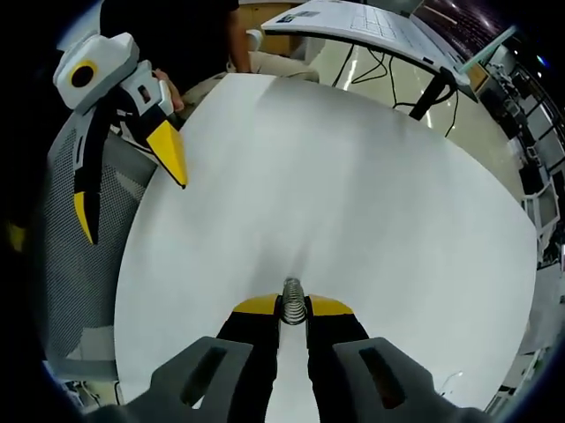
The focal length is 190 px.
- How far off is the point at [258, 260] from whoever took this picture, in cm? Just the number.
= 19.3
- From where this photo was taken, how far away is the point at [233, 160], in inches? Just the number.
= 8.9
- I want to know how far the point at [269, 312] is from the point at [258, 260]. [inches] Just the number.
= 4.4
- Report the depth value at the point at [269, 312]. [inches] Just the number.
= 3.3
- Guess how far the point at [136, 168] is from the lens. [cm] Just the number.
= 20.1
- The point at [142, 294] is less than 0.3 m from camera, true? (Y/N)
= Y
